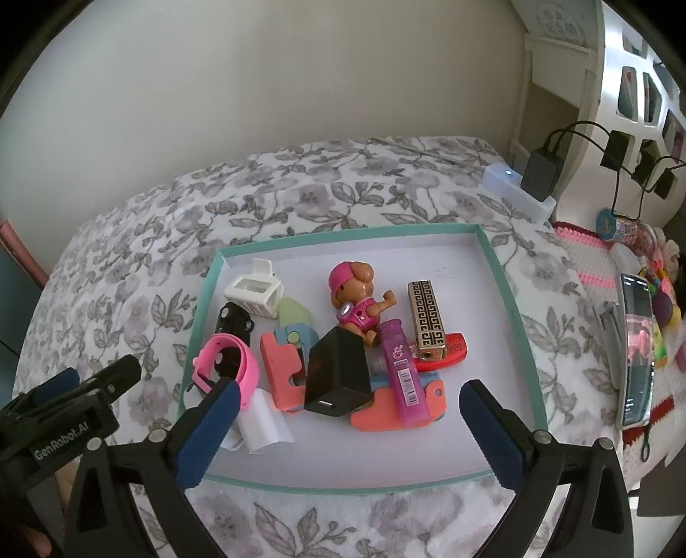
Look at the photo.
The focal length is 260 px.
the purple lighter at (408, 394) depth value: 170 mm
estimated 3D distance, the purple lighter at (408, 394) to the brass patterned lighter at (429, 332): 48 mm
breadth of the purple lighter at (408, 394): 20 mm
